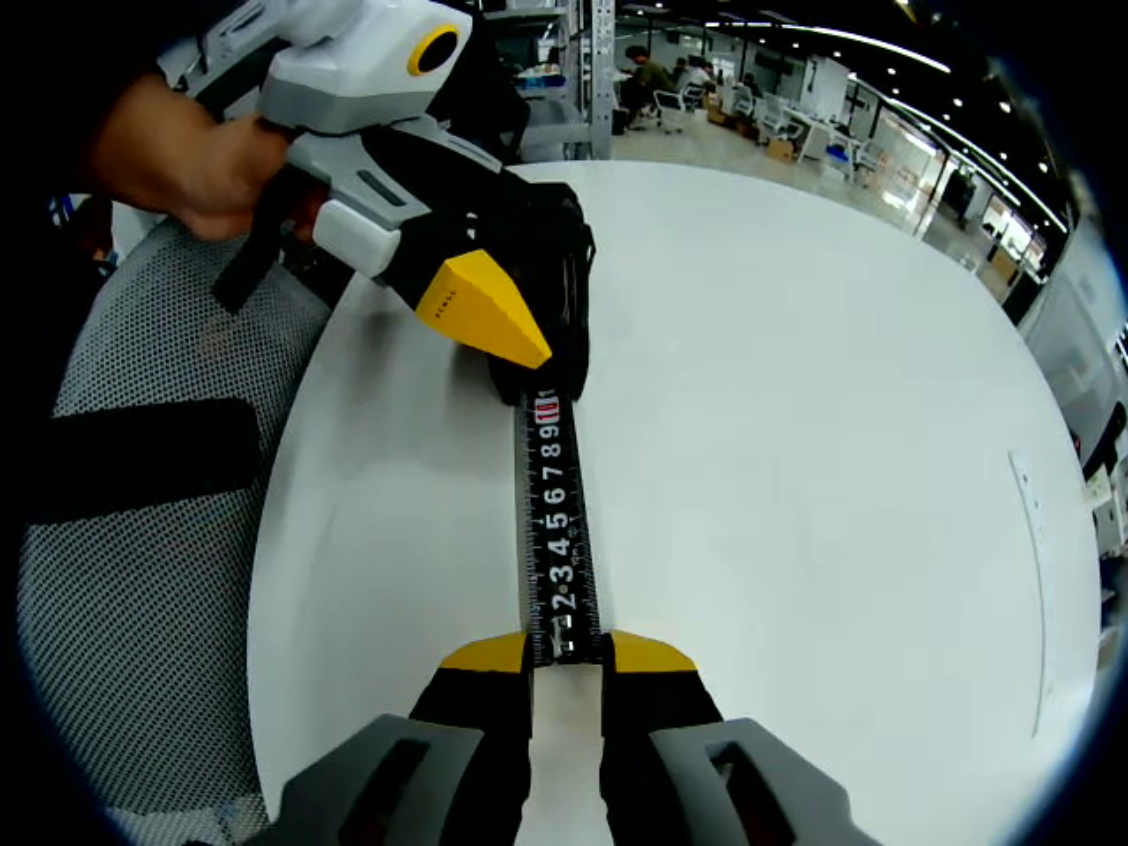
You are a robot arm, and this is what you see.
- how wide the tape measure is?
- roughly 2.1 cm
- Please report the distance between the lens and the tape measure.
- roughly 12.4 cm
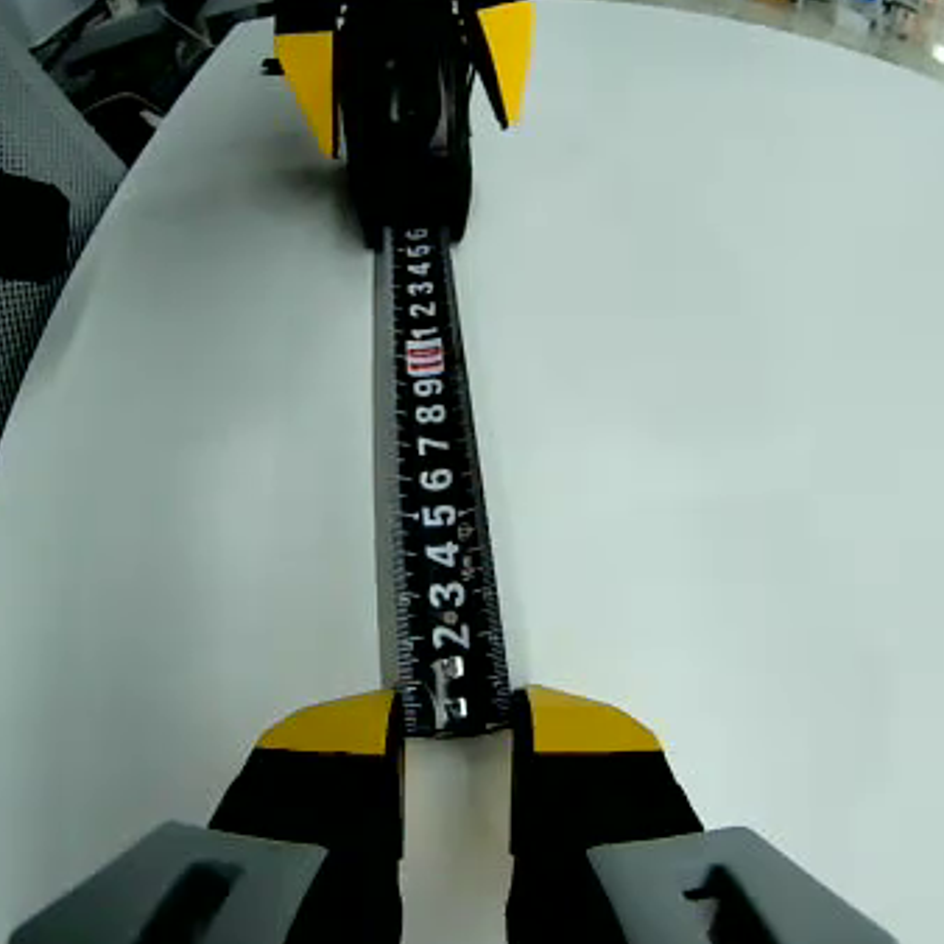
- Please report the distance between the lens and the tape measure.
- roughly 14.9 cm
